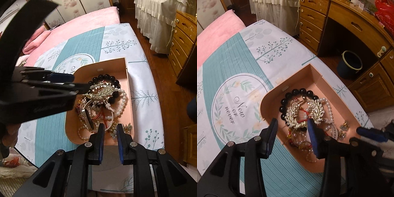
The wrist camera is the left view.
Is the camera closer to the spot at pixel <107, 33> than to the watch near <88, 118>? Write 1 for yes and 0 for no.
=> 0
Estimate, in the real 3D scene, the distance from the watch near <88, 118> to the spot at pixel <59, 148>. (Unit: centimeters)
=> 13.3 cm
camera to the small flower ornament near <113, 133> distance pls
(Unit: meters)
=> 0.171 m
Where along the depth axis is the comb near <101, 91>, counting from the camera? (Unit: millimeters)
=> 186 mm
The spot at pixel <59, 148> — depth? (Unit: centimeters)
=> 20.8 cm
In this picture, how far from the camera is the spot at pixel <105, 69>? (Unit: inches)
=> 8.8 in
